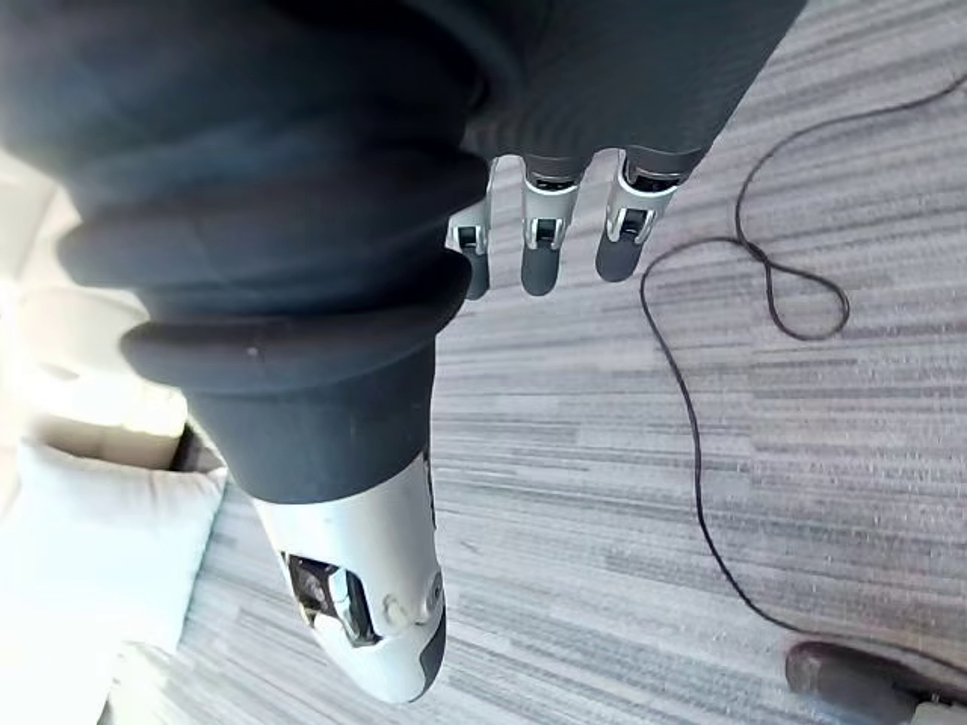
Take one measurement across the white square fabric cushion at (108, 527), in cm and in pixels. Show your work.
Physical span ≈ 35.6 cm
Opposite edges: (93, 632), (118, 466)
Apparent span = √((118 - 93)² + (632 - 466)²) = 168 px
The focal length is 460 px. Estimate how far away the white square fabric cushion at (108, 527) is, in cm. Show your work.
Depth = focal length × physical span / apparent span = 460 × 35.6 / 168 = 97.5 cm
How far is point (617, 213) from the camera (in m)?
0.148
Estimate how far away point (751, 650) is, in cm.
53.7
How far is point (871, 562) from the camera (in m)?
0.498
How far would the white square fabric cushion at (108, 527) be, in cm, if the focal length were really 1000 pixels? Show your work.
Depth = focal length × physical span / apparent span = 1000 × 35.6 / 168 = 211.9 cm
